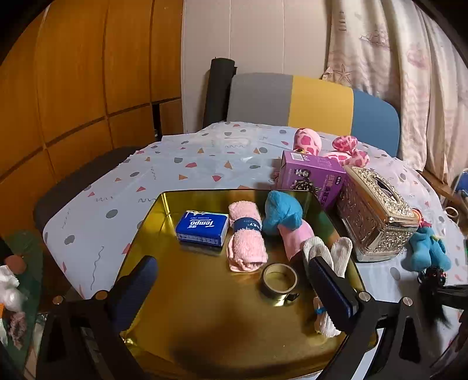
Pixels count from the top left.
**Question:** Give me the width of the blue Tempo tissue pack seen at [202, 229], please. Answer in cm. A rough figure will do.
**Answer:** Roughly 5 cm.

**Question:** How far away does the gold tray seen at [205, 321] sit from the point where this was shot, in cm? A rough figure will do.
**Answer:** Roughly 18 cm.

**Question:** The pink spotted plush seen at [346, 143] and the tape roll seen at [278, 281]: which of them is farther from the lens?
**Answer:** The pink spotted plush.

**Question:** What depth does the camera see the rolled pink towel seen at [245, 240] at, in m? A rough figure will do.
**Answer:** Roughly 0.23 m.

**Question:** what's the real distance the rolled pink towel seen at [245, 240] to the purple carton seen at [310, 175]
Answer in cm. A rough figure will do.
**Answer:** Roughly 16 cm.

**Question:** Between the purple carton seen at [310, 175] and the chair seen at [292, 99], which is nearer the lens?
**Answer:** The purple carton.

